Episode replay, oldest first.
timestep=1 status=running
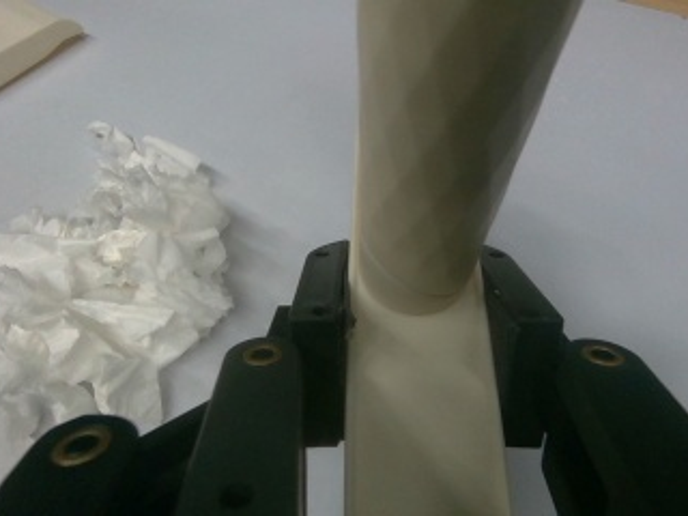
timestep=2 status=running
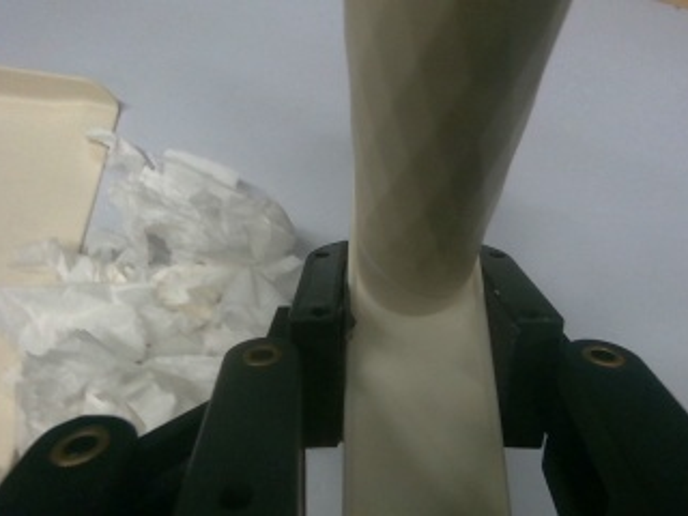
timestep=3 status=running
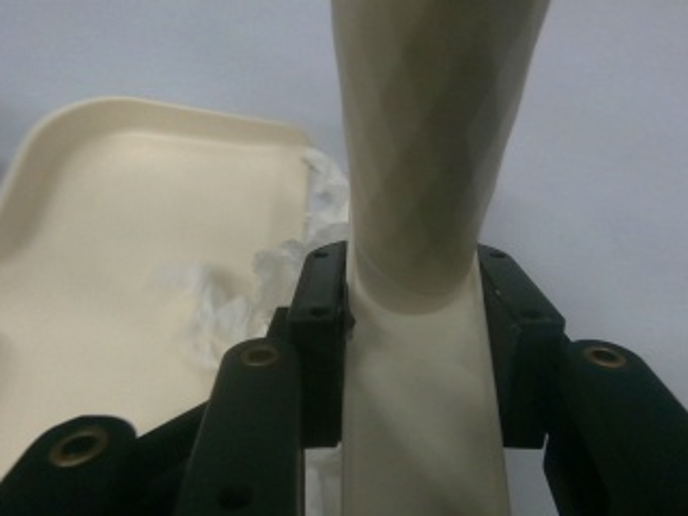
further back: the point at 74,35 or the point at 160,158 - The point at 74,35
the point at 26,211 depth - 172 millimeters
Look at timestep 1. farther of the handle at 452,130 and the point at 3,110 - The point at 3,110
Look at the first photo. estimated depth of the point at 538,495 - 133 millimeters
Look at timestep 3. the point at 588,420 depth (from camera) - 58 millimeters
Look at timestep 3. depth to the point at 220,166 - 206 millimeters
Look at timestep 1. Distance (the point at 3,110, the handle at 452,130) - 319 millimeters
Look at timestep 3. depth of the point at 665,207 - 194 millimeters
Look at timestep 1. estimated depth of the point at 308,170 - 227 millimeters
